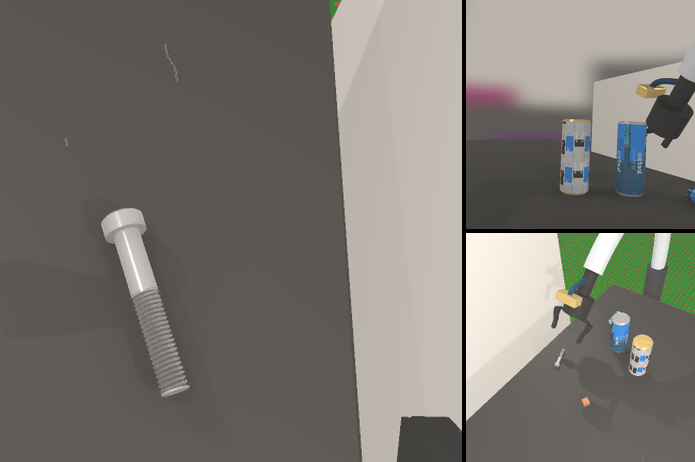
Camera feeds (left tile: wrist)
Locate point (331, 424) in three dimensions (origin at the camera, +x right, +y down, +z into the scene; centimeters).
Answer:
(3.4, 6.6, 19.8)

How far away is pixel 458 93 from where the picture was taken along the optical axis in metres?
0.740

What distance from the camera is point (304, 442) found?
19.4 centimetres

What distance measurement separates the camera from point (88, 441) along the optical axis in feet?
0.585

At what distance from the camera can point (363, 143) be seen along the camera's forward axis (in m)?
1.014

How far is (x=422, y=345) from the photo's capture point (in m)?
0.753

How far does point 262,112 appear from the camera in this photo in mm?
249

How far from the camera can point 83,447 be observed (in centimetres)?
17.7

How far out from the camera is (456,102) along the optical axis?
74.0cm

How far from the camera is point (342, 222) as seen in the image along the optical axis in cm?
23.4
